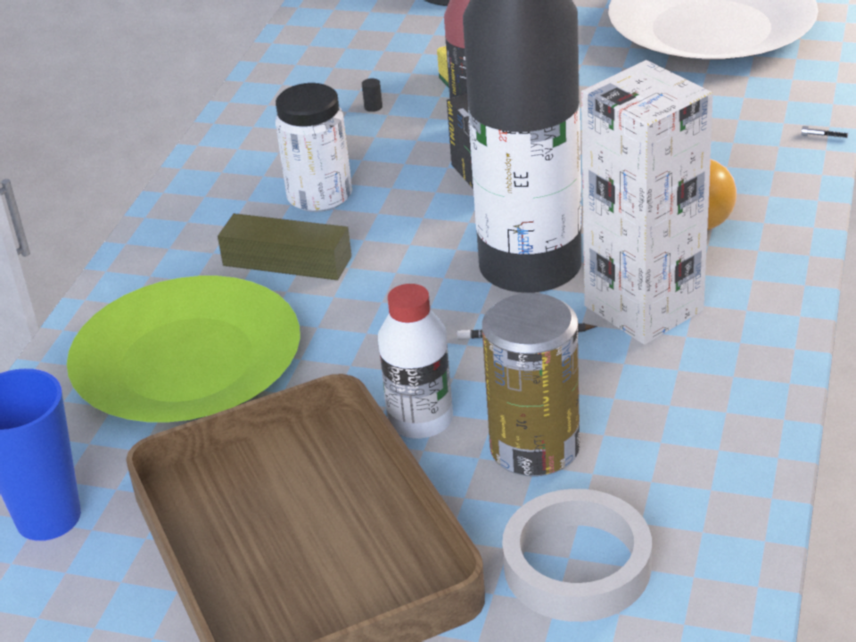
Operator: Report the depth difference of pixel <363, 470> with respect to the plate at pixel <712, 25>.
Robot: -497mm
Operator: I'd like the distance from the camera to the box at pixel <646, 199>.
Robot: 1162mm
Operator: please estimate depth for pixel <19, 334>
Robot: 2043mm
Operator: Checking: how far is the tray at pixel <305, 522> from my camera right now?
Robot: 1113mm
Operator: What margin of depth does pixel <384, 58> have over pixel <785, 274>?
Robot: 346mm
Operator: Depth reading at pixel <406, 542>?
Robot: 1091mm
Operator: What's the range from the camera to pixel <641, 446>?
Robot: 1155mm
